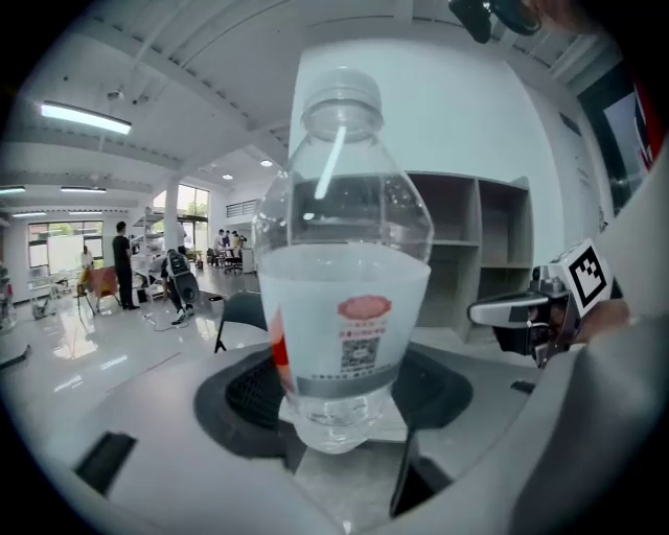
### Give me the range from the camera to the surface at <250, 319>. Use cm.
73.9 cm from the camera.

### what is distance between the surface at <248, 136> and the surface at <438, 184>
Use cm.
Around 250.5 cm, point to point.

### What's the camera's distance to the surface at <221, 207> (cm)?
Looks like 504.1 cm.

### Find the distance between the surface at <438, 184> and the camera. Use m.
Estimated at 0.432 m.

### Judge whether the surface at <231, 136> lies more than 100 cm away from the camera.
yes

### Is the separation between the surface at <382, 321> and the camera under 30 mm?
no

